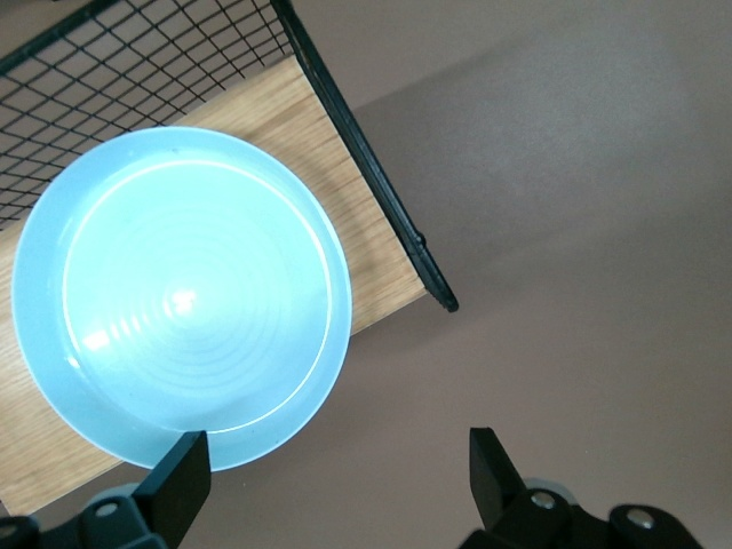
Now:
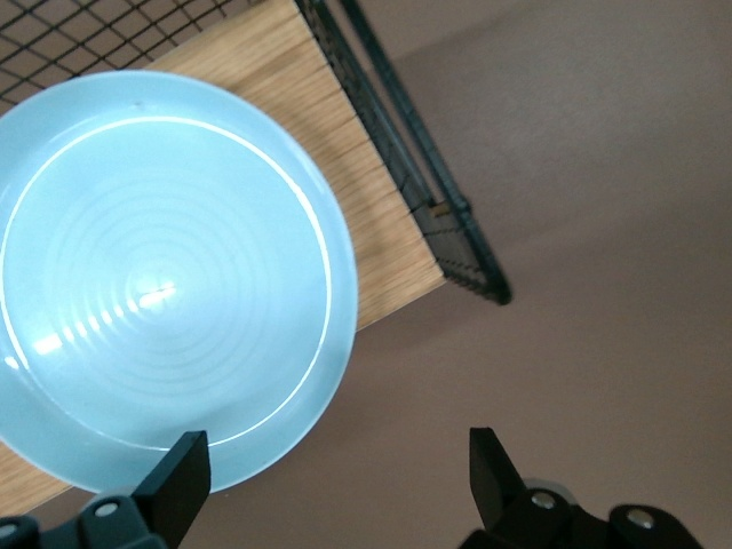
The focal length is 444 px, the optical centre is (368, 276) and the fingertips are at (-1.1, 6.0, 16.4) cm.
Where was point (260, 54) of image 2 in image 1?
[272, 107]
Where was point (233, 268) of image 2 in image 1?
[250, 282]
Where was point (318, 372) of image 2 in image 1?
[320, 368]
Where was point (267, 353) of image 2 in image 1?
[278, 353]
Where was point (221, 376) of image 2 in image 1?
[241, 372]
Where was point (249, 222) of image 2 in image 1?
[264, 244]
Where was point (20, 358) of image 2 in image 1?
[79, 357]
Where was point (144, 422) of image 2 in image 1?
[178, 410]
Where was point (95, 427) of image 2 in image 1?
[138, 414]
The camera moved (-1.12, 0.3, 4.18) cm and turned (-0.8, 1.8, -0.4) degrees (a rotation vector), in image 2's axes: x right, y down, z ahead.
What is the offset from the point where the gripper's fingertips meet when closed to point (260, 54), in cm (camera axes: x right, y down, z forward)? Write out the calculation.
In image 1: (272, 107)
Lens distortion: small
Corrected for the turn = (272, 107) rotated by (0.8, -1.8, 0.4) degrees = (258, 98)
Disparity in y = 98 − 54 = 44 px
Pixels from centre = 98 − 276 = -178 px
Depth = (focal length × move down − pixels from centre × move ahead) ÷ disparity = (444 × 0.3 − (-178) × 4.18) ÷ 44 = (133.2 − (-744.04)) ÷ 44 = 877.24 ÷ 44 = 19.9 cm
Right of the camera ≈ -4.9 cm
Down from the camera ≈ -10.1 cm
Offset = (right, down, depth) − fingertips = (-4.9, -10.1, 19.9) − (-1.1, 6.0, 16.4) = (-3.8, -16.1, 3.5) cm
Is that point where the fingertips would close? no
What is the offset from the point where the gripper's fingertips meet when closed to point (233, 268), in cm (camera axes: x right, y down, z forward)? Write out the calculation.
In image 1: (250, 282)
Lens distortion: small
Corrected for the turn = (250, 282) rotated by (0.8, -1.8, 0.4) degrees = (235, 275)
Disparity in y = 275 − 268 = 7 px, too small to triangulate
Depth by eye ≈ 20.4 cm
Right of the camera = (x − centre x) × depth ÷ focal length = (233 − 368) × 20.4 ÷ 444 = -6.2 cm
Down from the camera = (y − centre y) × depth ÷ focal length = (268 − 276) × 20.4 ÷ 444 = -0.4 cm
Offset = (right, down, depth) − fingertips = (-6.2, -0.4, 20.4) − (-1.1, 6.0, 16.4) = (-5.1, -6.4, 4.0) cm
Is that point where the fingertips would close? no
